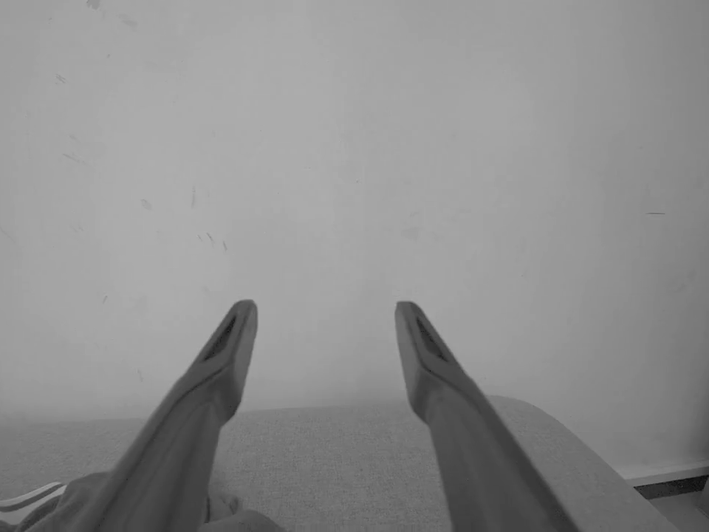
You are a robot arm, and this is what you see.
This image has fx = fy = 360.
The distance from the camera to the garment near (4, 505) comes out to 225 millimeters.
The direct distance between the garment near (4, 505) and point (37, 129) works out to 436 millimeters.
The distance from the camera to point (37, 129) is 441 millimeters.
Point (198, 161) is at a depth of 470 millimeters.
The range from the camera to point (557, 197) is 533 millimeters.
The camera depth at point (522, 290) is 557 millimeters.
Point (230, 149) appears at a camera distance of 472 millimeters.
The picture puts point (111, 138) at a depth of 453 millimeters.
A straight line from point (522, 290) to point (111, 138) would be 603 millimeters long.
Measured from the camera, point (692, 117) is 531 millimeters away.
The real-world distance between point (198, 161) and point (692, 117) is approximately 677 millimeters.
